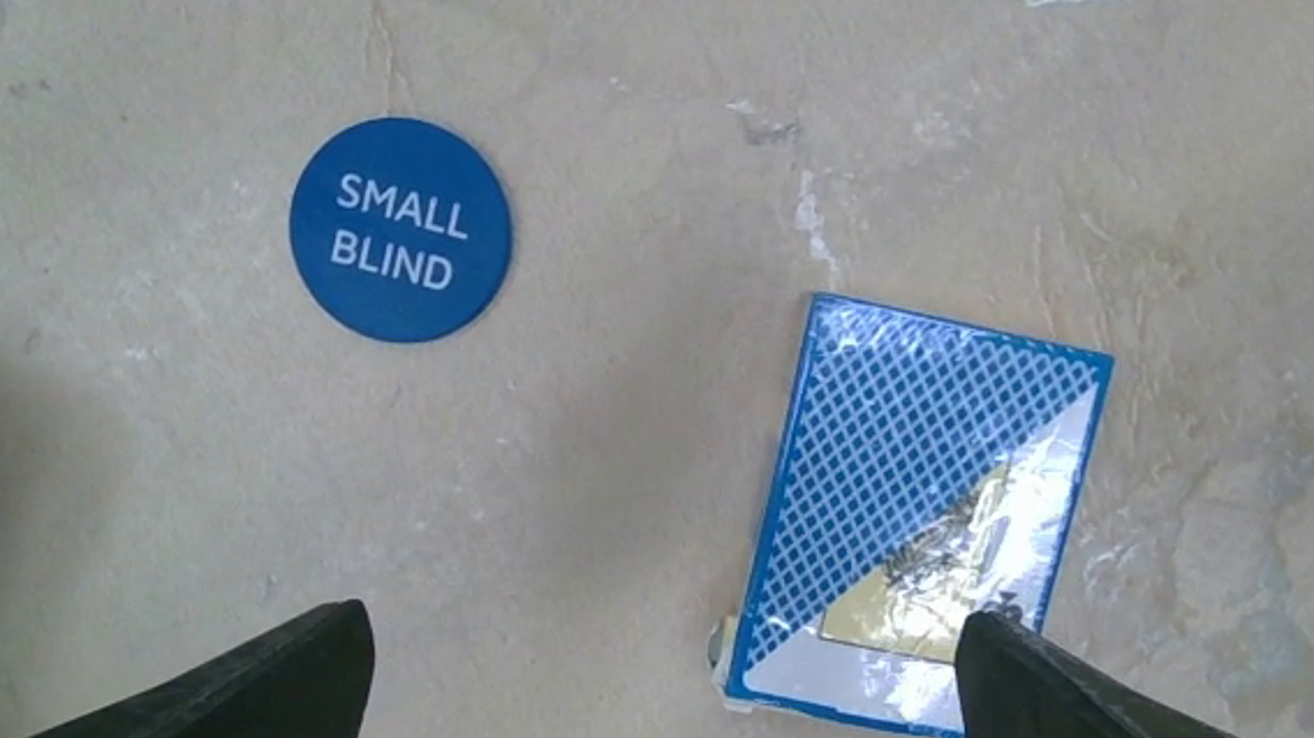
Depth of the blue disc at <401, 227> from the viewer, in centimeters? 21.9cm
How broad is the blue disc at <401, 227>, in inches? 1.9in
